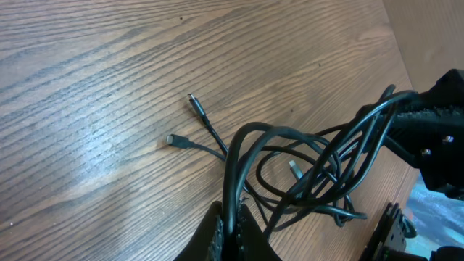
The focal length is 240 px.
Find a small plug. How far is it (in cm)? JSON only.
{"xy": [179, 141], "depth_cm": 26.0}
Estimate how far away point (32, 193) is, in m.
0.19
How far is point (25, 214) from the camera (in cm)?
18.2
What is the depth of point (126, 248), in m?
0.22
